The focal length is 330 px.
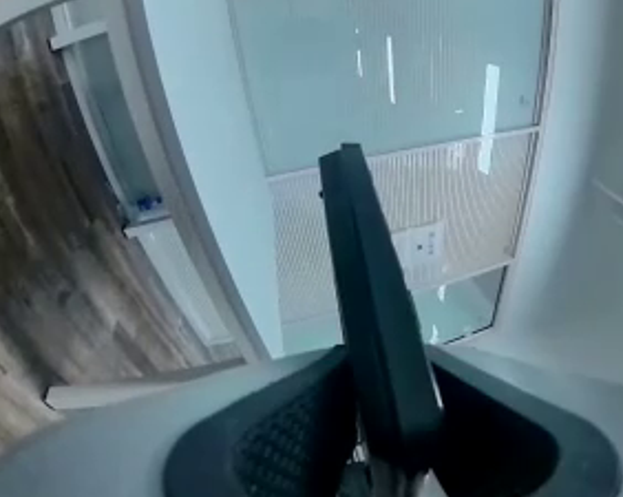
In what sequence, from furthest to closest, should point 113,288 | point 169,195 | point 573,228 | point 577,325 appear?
point 577,325 → point 573,228 → point 113,288 → point 169,195

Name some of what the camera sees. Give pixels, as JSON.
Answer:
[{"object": "slim slab", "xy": [378, 310]}]

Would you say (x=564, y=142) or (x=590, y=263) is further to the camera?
(x=590, y=263)

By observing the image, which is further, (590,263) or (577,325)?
(577,325)

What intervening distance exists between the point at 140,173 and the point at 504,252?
95.88 inches

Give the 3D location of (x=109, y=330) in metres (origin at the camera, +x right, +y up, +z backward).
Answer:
(-0.849, -0.356, -1.375)

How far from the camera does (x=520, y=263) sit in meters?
2.369

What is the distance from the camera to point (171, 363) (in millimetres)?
1861

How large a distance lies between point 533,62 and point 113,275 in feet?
7.889

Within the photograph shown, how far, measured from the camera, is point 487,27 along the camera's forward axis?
4.132 feet

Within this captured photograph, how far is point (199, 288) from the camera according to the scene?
205.8cm

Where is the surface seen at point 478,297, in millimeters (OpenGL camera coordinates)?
(1399, -459, -2637)

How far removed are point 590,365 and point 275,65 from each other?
358.6 centimetres

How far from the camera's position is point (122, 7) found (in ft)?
1.255

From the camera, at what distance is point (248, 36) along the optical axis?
1.244 metres

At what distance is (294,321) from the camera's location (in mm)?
2367

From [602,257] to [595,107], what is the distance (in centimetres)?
136.7

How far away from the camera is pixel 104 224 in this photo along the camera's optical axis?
1.498 meters
